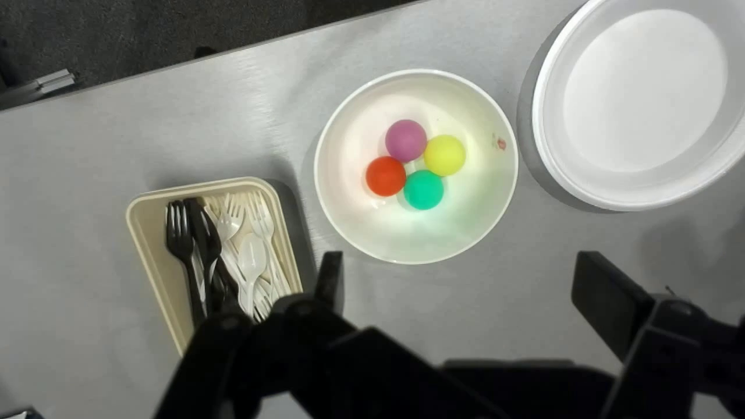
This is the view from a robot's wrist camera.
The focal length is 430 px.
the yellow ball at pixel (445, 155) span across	4 cm
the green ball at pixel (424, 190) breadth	4 cm
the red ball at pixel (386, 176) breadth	4 cm
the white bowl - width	18 cm
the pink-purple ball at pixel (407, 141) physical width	4 cm
